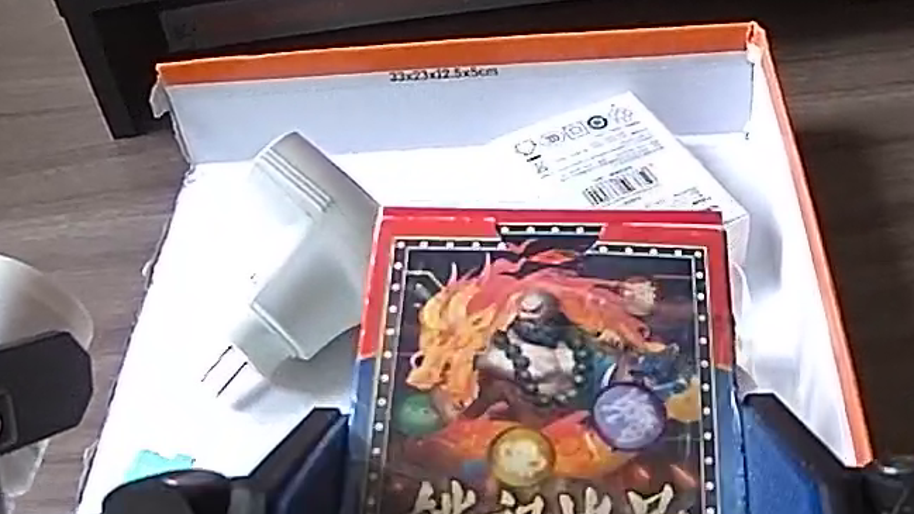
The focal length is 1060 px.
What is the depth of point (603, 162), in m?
0.355
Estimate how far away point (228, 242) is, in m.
0.380
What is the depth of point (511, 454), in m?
0.133
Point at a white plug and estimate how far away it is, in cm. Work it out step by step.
Location: (306, 302)
Edge pixels: (277, 369), (325, 156)
Apparent span = sqrt((325 - 277)^2 + (369 - 156)^2) = 218 px
Actual span ≈ 6.8 cm
Depth = focal length * actual span / apparent span = 1060 * 6.8 / 218 = 33.1 cm
